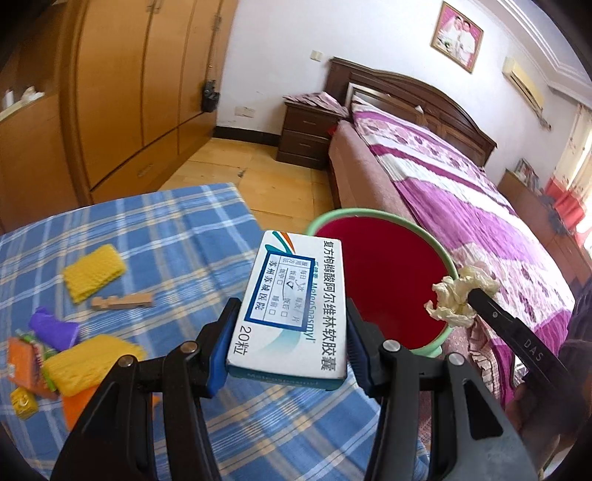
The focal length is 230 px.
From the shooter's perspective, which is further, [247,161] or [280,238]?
[247,161]

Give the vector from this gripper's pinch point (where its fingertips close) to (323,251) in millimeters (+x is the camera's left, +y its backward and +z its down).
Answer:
(-18, -1, -31)

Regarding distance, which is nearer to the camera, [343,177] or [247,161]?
[343,177]

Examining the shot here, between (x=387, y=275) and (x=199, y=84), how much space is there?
1645 millimetres

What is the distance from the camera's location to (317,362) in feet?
0.260

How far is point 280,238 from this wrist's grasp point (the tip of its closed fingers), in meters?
0.039

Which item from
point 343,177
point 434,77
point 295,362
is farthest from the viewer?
point 434,77

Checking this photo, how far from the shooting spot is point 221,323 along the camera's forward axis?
0.283 ft

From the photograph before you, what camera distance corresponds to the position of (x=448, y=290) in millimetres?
176

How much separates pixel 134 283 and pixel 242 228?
0.531 ft

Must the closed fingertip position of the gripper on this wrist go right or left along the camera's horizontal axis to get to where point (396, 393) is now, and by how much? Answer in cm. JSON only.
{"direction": "right", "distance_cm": 2.9}

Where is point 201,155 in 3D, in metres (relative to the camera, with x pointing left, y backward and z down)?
(0.738, -1.631, -0.720)

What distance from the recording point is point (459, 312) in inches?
6.55

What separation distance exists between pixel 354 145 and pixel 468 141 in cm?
168.4

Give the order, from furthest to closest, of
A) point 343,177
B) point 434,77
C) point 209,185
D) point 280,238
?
point 434,77, point 343,177, point 209,185, point 280,238

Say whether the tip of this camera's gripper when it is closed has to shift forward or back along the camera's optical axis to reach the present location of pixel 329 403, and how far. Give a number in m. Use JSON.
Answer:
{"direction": "forward", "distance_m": 0.036}

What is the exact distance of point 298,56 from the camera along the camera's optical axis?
1437mm

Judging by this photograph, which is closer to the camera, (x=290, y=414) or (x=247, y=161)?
(x=290, y=414)

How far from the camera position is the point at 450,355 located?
61 millimetres

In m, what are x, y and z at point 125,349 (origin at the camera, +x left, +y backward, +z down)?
(0.130, -0.127, 0.081)

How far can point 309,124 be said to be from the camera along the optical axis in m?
1.570

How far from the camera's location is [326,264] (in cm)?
12.3

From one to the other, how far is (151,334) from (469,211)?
1139 millimetres

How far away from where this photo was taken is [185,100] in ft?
3.624

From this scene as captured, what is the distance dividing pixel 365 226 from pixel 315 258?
0.865ft

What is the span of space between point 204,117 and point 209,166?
0.456 meters

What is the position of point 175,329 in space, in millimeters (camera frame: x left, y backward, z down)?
(112, -186, 81)
